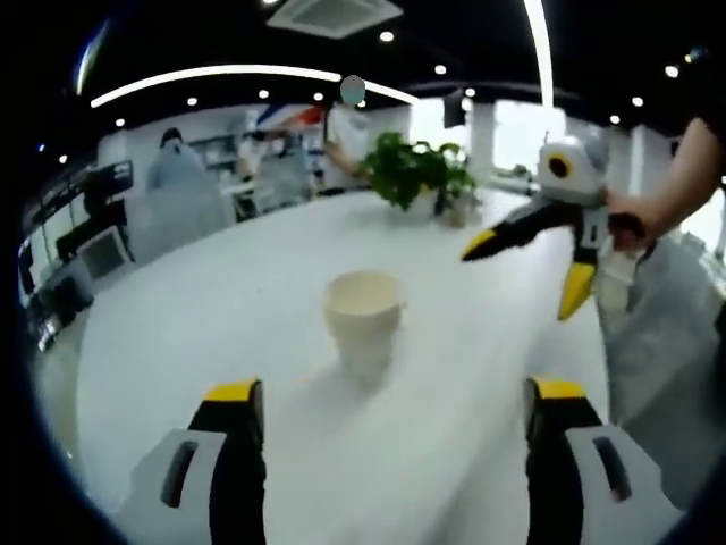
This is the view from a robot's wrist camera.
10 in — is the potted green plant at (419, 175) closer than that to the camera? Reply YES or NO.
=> NO
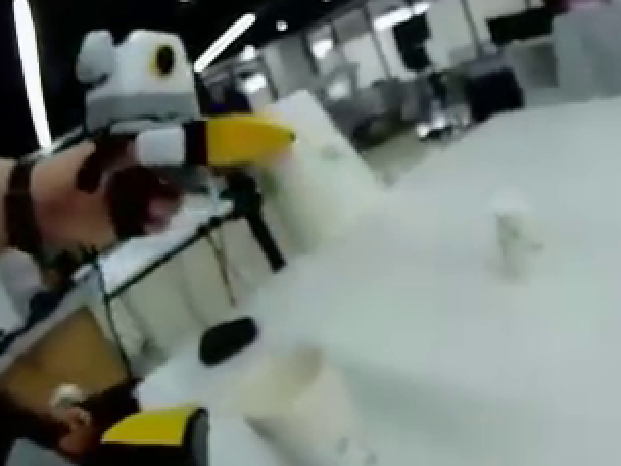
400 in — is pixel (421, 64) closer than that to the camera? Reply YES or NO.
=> YES
